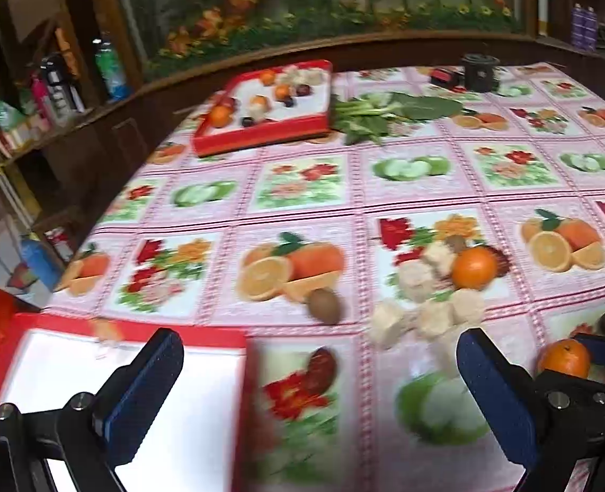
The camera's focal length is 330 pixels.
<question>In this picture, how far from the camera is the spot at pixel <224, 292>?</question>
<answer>Estimated at 25.9 centimetres.</answer>
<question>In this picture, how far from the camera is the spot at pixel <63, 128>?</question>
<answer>Estimated at 118.1 centimetres.</answer>
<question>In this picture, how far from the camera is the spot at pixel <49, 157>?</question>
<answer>Estimated at 124.7 centimetres.</answer>
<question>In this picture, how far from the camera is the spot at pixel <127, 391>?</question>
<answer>Estimated at 7.2 centimetres.</answer>
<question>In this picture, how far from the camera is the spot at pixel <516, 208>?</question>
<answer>Estimated at 25.7 centimetres.</answer>
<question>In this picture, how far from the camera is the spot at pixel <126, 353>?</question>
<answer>Estimated at 21.5 centimetres.</answer>
